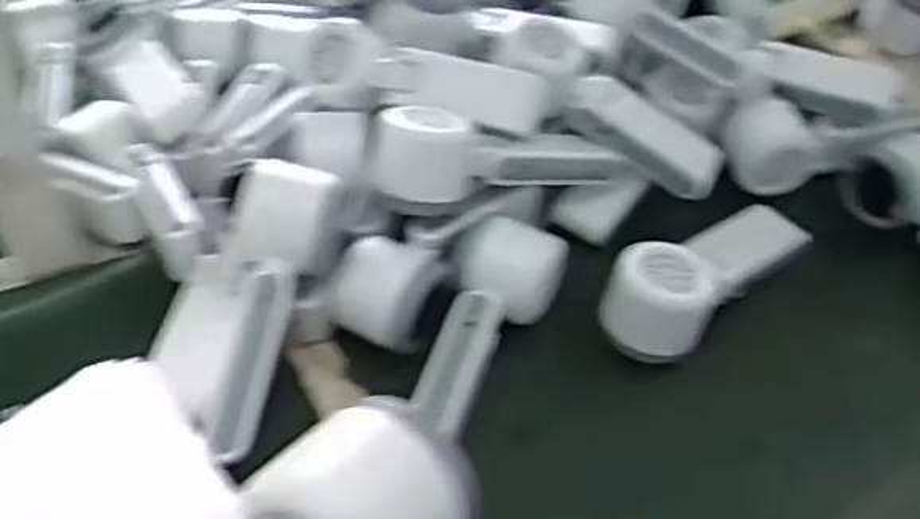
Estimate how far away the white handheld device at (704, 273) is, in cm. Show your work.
Opposite edges: (615, 347), (770, 206)
Physical span: about 13.3 cm
Span in pixels = sqrt((770 - 615)^2 + (347 - 206)^2) = 210 px
Focal length: about 920 px
Depth = focal length * physical span / span in pixels = 920 * 13.3 / 210 = 58.3 cm
